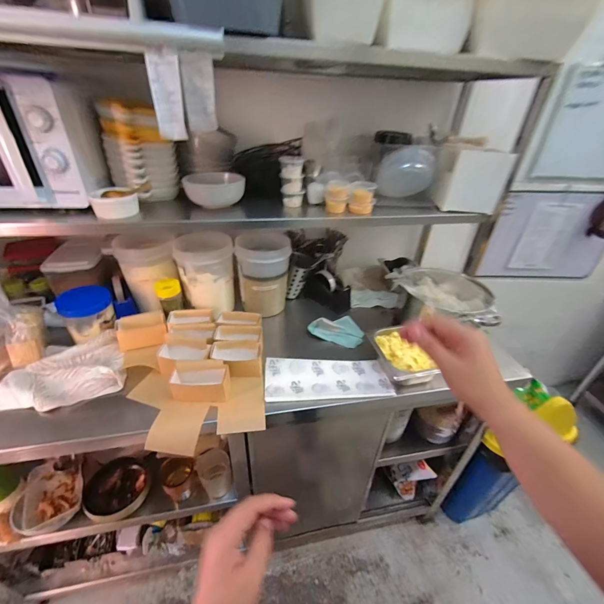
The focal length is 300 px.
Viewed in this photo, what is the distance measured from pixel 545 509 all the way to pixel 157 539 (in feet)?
3.669

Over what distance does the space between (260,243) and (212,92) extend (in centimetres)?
37.1

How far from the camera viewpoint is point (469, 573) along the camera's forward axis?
1108mm

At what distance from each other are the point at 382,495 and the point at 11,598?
4.172 ft

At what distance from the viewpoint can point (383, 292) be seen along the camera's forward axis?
1.070 metres

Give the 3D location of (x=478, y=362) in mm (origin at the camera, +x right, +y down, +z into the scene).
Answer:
(192, 65, 327)

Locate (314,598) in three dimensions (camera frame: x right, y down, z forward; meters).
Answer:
(0.043, 1.033, 1.049)

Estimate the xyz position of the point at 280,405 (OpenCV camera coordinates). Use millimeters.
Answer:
(-48, 233, 677)

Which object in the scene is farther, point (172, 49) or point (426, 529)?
point (426, 529)

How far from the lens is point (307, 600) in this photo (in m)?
1.042

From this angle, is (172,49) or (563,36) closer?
(172,49)

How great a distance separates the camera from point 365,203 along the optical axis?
30.07 inches

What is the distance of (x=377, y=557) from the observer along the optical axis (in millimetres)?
1139

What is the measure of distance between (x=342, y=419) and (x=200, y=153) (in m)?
1.157

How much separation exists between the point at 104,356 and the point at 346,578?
1.141 metres

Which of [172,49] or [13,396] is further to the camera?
[13,396]

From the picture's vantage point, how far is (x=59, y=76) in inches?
22.64

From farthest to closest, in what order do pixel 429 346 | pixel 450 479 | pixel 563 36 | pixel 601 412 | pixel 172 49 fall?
pixel 601 412 > pixel 450 479 > pixel 563 36 > pixel 172 49 > pixel 429 346

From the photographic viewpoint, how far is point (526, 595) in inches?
41.06

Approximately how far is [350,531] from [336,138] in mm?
1428

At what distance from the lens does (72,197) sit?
0.669m

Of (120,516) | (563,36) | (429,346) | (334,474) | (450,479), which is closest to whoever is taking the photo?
(429,346)

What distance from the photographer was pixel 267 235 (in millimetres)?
856
